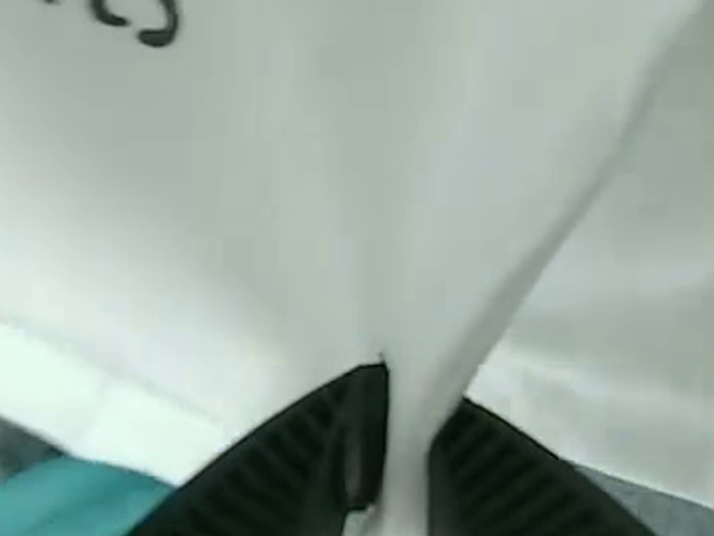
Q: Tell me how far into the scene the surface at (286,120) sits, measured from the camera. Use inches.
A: 6.4 inches
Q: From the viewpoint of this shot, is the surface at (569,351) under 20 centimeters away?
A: yep
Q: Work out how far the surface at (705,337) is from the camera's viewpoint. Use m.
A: 0.156 meters
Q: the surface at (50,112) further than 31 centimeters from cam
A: nope
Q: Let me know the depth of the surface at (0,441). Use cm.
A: 19.1 centimeters
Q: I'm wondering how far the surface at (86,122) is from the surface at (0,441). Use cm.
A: 7.0 centimeters
